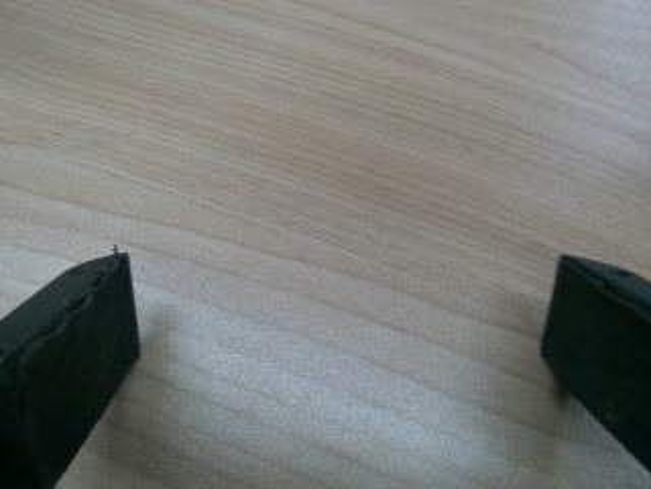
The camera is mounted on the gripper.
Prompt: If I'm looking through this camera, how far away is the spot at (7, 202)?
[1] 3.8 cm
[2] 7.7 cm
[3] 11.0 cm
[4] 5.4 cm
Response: 3

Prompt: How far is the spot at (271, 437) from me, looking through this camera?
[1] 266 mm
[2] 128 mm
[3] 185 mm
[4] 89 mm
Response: 4

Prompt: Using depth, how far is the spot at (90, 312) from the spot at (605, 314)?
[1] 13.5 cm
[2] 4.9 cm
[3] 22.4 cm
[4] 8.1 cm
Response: 4

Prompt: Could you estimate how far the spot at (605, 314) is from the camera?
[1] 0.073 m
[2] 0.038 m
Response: 1

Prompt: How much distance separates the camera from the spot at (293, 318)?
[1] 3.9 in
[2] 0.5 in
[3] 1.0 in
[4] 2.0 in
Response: 1

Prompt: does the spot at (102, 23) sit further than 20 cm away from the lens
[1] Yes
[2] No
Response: 2

